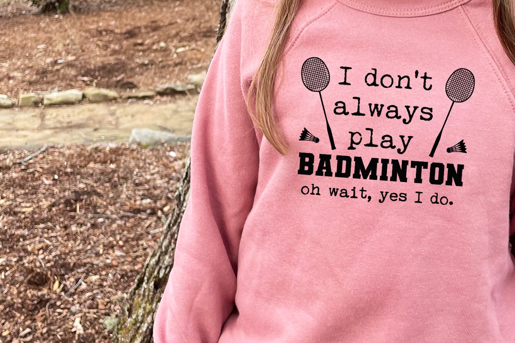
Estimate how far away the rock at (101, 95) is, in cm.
643.0
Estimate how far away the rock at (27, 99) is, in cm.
628.9
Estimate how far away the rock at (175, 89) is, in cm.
660.5
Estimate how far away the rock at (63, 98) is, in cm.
634.0
